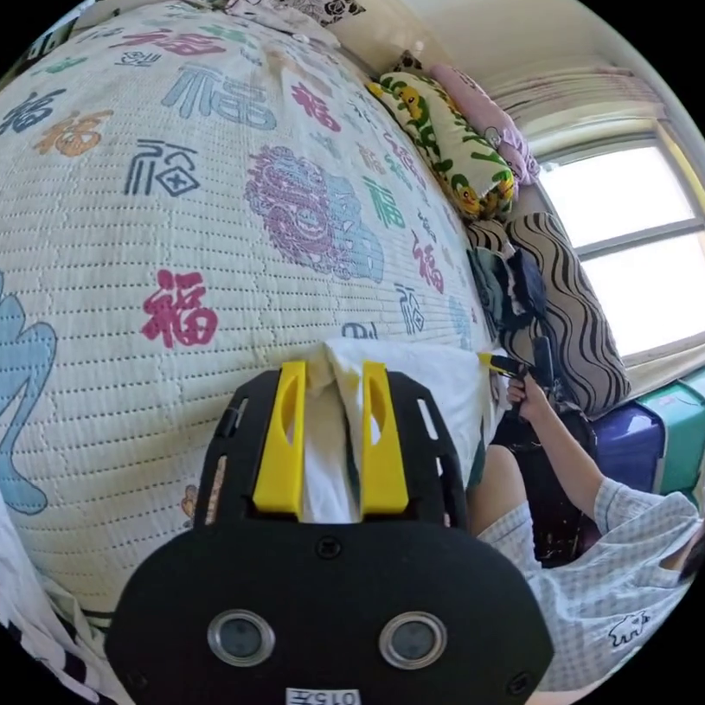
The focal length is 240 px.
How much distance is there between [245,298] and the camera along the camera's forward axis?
7.53 inches

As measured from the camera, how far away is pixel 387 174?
0.507 m

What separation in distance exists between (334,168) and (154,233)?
32.8 cm

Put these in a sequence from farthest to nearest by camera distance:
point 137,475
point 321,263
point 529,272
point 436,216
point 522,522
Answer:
point 529,272 > point 436,216 > point 522,522 > point 321,263 > point 137,475

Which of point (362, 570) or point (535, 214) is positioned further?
point (535, 214)

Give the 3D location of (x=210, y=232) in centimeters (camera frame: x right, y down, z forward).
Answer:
(-12.0, -10.5, 17.2)

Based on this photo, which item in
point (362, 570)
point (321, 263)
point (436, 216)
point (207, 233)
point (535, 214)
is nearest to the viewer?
point (362, 570)

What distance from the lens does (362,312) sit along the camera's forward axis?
12.03 inches

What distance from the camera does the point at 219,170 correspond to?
7.22 inches

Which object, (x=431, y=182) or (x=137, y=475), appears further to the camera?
(x=431, y=182)

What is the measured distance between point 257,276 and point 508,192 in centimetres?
167.5

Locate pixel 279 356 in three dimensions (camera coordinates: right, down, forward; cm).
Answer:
(-6.4, 0.4, 20.9)

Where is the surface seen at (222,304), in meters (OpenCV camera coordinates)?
(-0.103, -0.039, 0.175)

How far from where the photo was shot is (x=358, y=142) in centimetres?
45.7

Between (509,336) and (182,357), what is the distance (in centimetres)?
151.6

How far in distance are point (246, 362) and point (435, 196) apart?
1.095 meters

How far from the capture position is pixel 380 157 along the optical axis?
1.689ft

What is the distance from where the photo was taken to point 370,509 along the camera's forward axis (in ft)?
0.197

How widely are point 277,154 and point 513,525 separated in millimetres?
933

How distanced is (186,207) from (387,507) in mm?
246

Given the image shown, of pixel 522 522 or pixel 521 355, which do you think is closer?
pixel 522 522

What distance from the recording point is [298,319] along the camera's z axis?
9.07 inches

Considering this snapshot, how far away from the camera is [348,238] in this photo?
1.042 feet
